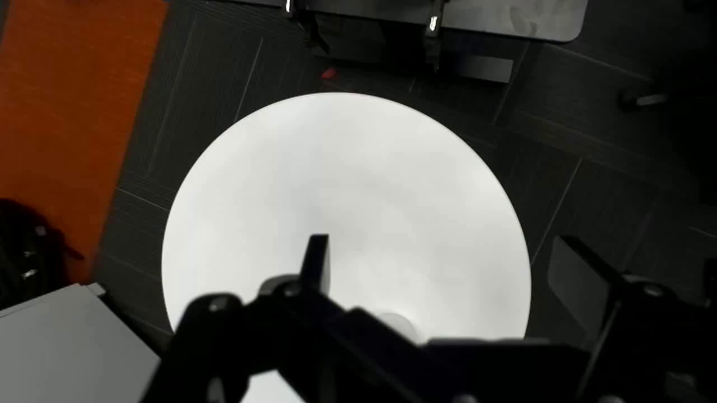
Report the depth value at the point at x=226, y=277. 67.9 centimeters from the camera.
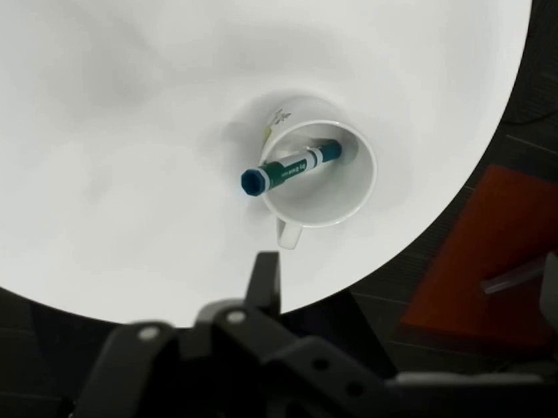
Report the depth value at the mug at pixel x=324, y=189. 44.8 centimeters from the camera.
